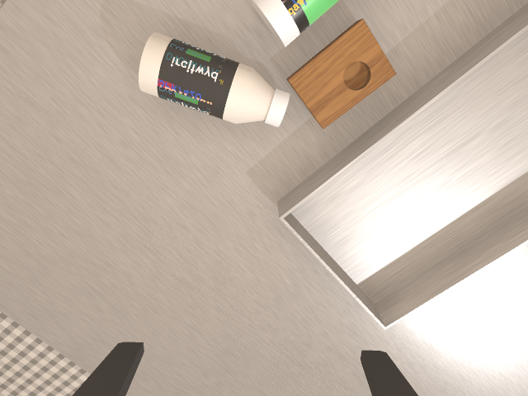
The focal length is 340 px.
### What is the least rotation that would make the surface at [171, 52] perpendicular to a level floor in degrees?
52 deg

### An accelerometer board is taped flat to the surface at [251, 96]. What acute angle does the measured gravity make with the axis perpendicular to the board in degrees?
28 deg

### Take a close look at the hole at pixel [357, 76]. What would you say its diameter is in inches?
0.9 in

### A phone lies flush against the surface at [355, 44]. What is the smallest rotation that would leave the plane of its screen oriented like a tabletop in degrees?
0 deg

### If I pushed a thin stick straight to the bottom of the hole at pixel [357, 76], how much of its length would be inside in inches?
0.4 in

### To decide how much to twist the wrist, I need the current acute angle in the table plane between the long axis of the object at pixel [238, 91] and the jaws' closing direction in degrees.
17 deg

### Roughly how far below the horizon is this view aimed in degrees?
68 deg

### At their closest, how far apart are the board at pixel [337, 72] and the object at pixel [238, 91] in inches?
0.2 in

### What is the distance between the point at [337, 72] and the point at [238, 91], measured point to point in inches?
3.5 in

